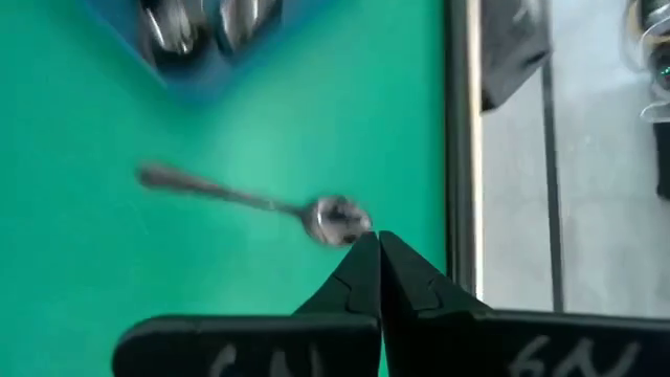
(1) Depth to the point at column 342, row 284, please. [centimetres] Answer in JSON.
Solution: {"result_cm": 7.0}
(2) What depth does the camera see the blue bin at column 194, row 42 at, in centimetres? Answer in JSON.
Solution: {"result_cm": 23.7}
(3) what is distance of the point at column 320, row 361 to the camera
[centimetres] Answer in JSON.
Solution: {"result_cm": 3.6}
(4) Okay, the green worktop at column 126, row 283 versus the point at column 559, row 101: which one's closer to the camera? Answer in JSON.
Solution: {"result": "green worktop at column 126, row 283"}
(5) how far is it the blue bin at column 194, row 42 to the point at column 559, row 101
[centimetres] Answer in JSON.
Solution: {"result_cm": 179.1}
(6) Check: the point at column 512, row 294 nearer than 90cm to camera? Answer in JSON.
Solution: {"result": false}
